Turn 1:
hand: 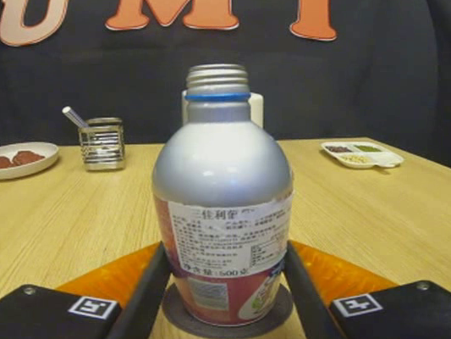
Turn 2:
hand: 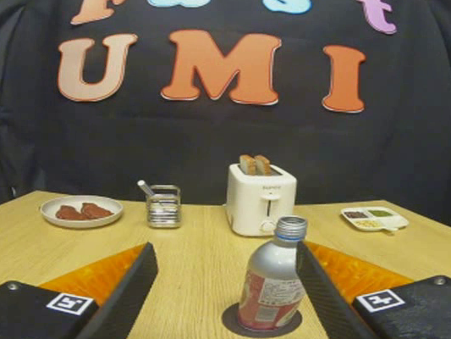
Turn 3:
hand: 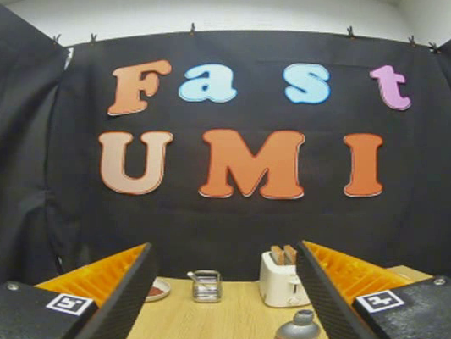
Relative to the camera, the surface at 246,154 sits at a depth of 33.1 inches.
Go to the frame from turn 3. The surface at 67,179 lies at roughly 34.8 inches from the camera.
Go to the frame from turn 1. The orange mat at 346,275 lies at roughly 4.0 inches from the camera.
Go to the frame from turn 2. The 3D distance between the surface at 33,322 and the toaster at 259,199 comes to 19.6 inches.
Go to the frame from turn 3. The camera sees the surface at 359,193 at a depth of 31.4 inches.
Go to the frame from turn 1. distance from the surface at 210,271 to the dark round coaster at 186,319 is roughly 2.6 inches
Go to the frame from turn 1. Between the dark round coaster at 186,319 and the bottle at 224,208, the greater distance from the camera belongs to the dark round coaster.
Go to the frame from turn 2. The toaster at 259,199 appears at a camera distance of 21.2 inches.
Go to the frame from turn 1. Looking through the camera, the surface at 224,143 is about 4.1 inches away.
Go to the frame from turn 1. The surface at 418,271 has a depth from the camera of 7.3 inches.
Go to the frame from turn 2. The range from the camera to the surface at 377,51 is 28.5 inches.
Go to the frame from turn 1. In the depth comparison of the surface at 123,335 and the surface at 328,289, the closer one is the surface at 123,335.
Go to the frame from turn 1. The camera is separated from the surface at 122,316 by 3.0 inches.
